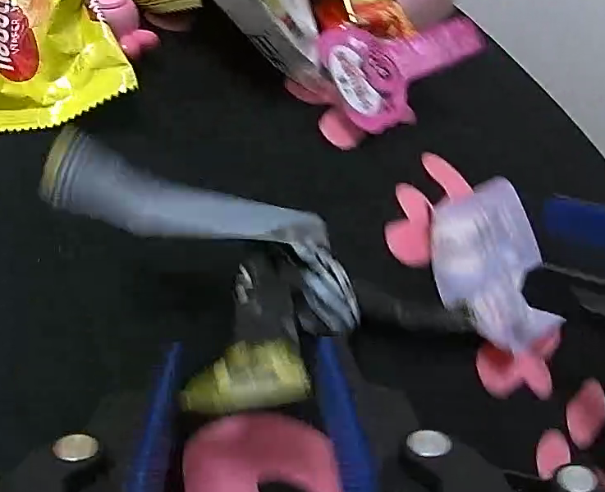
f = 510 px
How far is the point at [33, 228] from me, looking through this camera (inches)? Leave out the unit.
5.5

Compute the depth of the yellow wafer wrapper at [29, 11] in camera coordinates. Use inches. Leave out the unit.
6.1

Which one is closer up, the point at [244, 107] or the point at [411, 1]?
point at [244, 107]

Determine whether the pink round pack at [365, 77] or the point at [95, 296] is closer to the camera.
point at [95, 296]

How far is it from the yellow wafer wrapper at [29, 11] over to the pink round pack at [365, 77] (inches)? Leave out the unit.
5.9

